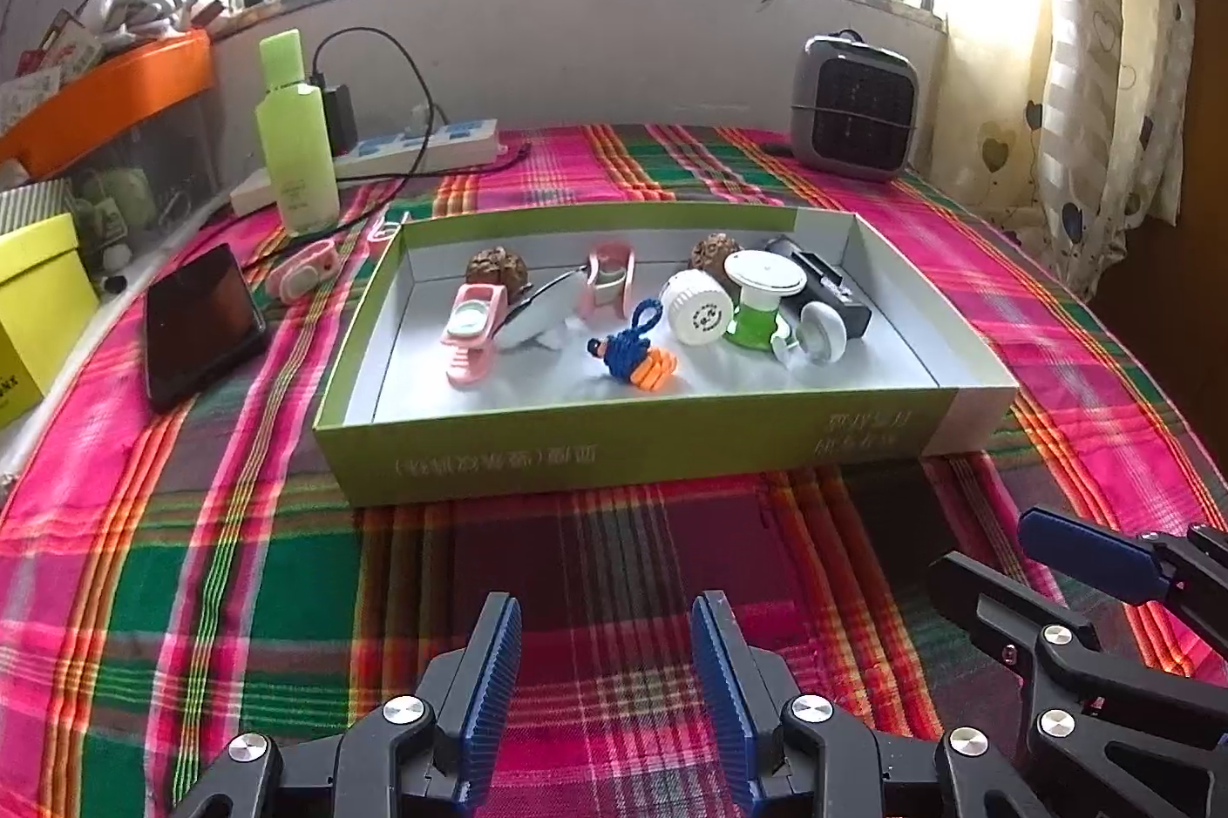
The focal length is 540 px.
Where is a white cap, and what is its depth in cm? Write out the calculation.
Pixel: (695, 307)
Endpoints: (679, 271), (714, 342)
Apparent size = √((714 − 679)² + (342 − 271)²) = 79 px
Actual size ≈ 3.2 cm
Depth = focal length × actual size ÷ apparent size = 540 × 3.2 ÷ 79 = 21.9 cm
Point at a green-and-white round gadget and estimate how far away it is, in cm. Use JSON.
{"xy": [756, 297], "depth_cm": 20.1}
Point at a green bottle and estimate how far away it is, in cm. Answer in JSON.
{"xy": [295, 136], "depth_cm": 26.4}
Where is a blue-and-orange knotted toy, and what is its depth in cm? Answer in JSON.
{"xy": [630, 354], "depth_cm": 18.6}
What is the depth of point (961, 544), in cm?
15.5
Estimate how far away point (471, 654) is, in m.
0.094
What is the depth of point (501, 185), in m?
0.350
